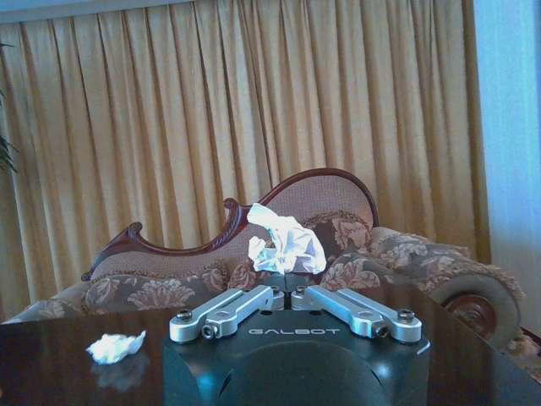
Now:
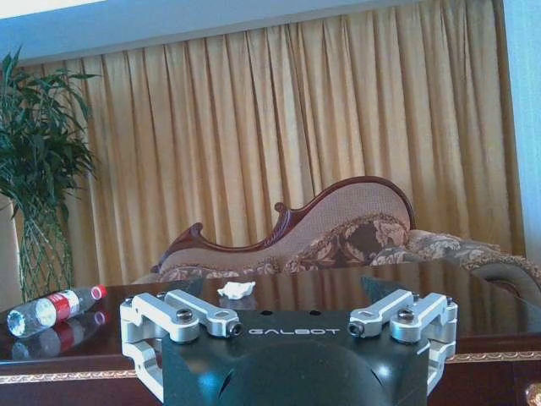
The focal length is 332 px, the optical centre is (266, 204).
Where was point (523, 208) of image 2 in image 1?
[489, 202]
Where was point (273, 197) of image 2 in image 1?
[226, 191]
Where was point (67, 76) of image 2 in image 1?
out of view
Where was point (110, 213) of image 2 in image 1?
[39, 210]
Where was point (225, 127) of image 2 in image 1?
[171, 111]
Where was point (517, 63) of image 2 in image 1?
[485, 46]
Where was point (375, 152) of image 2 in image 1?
[337, 141]
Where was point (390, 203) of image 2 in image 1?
[351, 198]
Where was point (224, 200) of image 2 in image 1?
[171, 195]
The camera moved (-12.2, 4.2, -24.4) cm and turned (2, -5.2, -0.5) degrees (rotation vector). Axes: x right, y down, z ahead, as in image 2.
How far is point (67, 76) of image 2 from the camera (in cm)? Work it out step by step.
In image 1: out of view, so can't triangulate
Estimated depth: about 239.1 cm
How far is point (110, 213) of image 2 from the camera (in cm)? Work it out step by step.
In image 1: (39, 210)
Lens distortion: small
With the camera's turn undone = (39, 210) rotated by (-2, 5.2, 0.5) degrees = (80, 219)
Parallax in x = 80 - 110 = -30 px
Pixels from centre = 80 - 266 = -186 px
Depth = (focal length * move right - pixels from centre * move ahead) / parallax = (332 * (-12.2) - (-186) * (-24.4)) / (-30) = (-4050.4 - 4538.4) / (-30) = -8588.8 / (-30) = 286.3 cm
